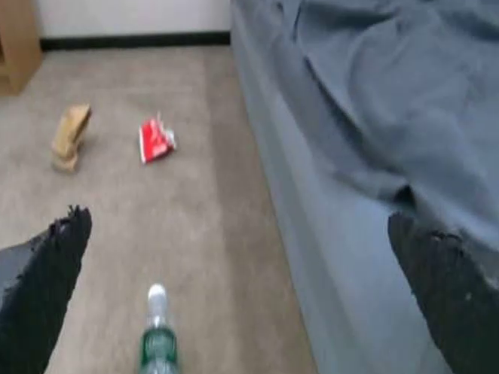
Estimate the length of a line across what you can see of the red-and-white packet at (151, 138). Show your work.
True size ≈ 10.0 cm
Opposite edges: (139, 144), (172, 131)
Size in the image = √((172 − 139)² + (144 − 131)²) = 35 px
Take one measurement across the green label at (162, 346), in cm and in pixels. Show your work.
True size ≈ 5.1 cm
Opposite edges: (141, 348), (175, 345)
Size in the image = √((175 − 141)² + (348 − 345)²) = 34 px
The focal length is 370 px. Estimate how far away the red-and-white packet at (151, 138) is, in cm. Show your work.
Depth = focal length × true size / size in the image = 370 × 10.0 / 35 = 105.7 cm
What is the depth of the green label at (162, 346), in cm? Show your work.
Depth = focal length × true size / size in the image = 370 × 5.1 / 34 = 55.5 cm
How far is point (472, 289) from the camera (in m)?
0.087
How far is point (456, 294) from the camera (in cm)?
9.3
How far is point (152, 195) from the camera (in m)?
0.917
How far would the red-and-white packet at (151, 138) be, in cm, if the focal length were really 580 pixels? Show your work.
Depth = focal length × true size / size in the image = 580 × 10.0 / 35 = 165.7 cm
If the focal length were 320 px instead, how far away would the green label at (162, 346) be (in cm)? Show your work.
Depth = focal length × true size / size in the image = 320 × 5.1 / 34 = 48.0 cm
